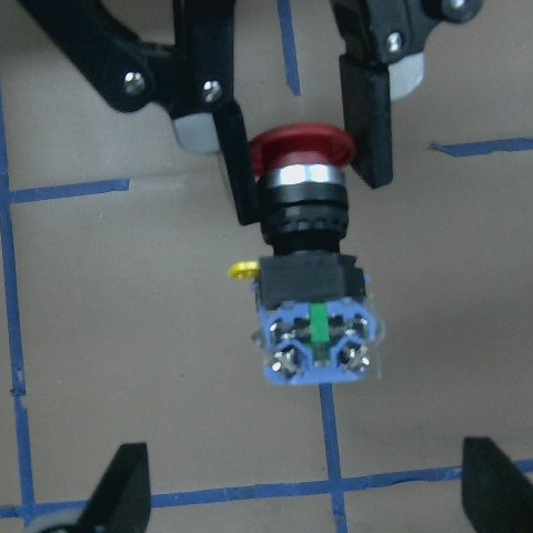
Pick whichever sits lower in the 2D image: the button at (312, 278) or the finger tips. the finger tips
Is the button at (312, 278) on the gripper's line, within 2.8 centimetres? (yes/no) no
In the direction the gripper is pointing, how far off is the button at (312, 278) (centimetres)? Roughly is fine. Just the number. 3
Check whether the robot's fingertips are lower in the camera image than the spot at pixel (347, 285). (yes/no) yes
